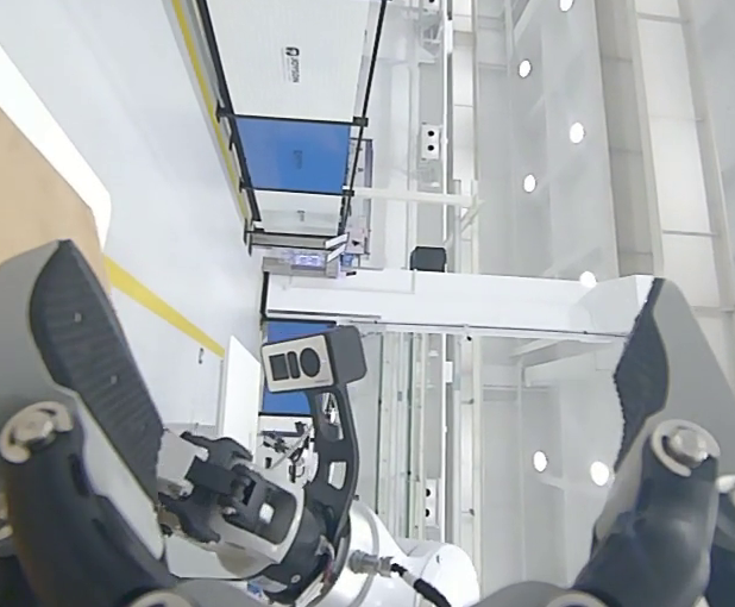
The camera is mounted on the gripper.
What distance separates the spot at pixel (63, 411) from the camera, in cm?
7.9
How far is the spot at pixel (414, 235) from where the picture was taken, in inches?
311.8
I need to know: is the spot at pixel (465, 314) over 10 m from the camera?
no
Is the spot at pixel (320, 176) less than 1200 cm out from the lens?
yes
